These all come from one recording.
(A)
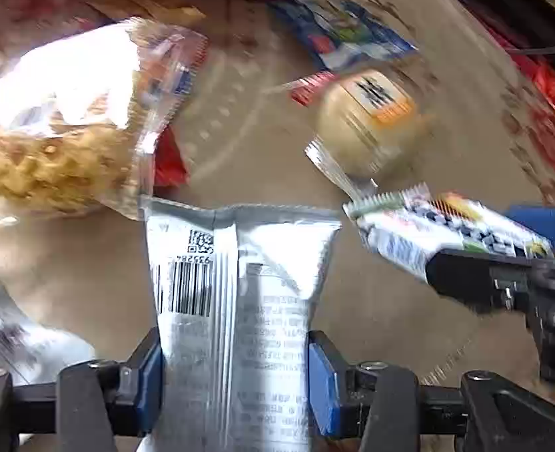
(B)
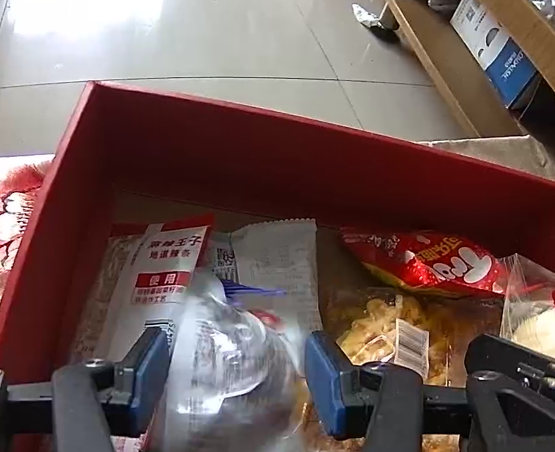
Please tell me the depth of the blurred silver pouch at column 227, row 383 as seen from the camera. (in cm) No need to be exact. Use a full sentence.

The distance from the camera to the blurred silver pouch at column 227, row 383 is 17 centimetres.

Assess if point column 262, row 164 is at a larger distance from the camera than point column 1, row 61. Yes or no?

no

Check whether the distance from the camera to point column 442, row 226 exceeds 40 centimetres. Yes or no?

no

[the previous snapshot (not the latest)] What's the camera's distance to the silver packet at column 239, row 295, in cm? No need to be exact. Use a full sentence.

The scene depth at the silver packet at column 239, row 295 is 14 centimetres.

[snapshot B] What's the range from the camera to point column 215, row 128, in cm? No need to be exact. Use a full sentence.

From where the picture was taken, point column 215, row 128 is about 24 centimetres away.

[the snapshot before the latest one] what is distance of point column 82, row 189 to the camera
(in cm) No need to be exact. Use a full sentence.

The image puts point column 82, row 189 at a depth of 19 centimetres.

